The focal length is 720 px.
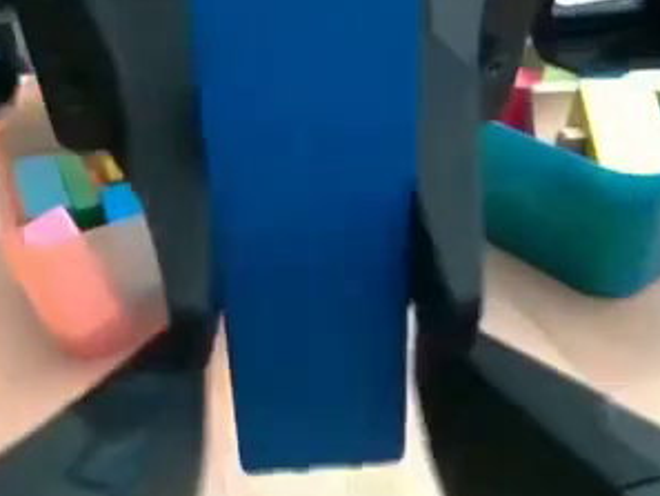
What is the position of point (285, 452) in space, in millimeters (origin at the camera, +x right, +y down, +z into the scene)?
(-7, 30, 107)

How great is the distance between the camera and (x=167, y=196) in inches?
3.75

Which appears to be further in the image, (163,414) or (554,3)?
(554,3)

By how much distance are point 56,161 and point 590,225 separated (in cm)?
28.2

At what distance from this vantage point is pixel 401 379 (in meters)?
0.103

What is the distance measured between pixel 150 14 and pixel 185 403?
6.1cm

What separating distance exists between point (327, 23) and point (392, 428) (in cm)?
5.7

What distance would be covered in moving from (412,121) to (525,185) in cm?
25.9

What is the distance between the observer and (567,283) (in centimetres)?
34.2

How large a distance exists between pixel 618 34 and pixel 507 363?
4.21 inches

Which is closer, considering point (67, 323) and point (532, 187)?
point (67, 323)

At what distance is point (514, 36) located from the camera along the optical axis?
13.4 cm

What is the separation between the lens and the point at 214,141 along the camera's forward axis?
0.088 m

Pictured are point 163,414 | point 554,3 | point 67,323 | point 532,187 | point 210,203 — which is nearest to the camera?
point 163,414

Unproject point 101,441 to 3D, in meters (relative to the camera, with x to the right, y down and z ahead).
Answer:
(-0.021, 0.018, 0.065)

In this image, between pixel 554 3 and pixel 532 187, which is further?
pixel 532 187

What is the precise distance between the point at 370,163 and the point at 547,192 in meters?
0.253

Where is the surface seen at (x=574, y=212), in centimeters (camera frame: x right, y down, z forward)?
(10.1, -1.5, 31.8)

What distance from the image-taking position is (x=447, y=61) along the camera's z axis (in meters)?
0.107

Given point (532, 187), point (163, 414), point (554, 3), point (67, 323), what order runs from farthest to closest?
point (532, 187), point (67, 323), point (554, 3), point (163, 414)

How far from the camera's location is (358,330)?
0.099 m

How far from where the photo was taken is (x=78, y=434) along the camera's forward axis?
0.216 ft

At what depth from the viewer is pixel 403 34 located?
8.3 cm
